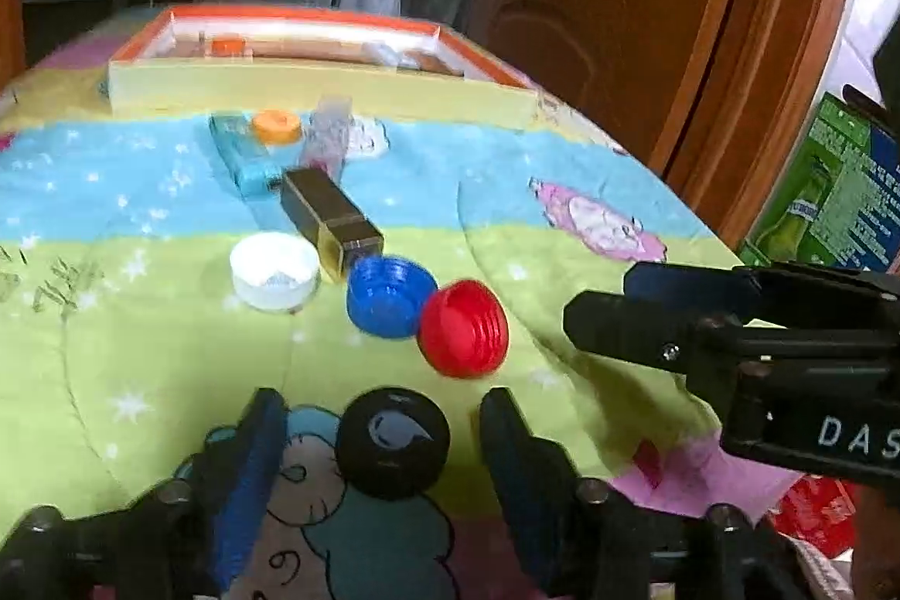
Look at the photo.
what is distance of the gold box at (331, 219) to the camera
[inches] Roughly 6.9 inches.
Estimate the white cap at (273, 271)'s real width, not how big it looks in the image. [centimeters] Roughly 3.0 centimeters.
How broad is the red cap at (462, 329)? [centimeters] Roughly 2.9 centimeters.
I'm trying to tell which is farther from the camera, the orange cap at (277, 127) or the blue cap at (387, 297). The orange cap.
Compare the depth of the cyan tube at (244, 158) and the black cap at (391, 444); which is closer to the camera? The black cap.
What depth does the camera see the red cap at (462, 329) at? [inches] Roughly 5.5 inches.
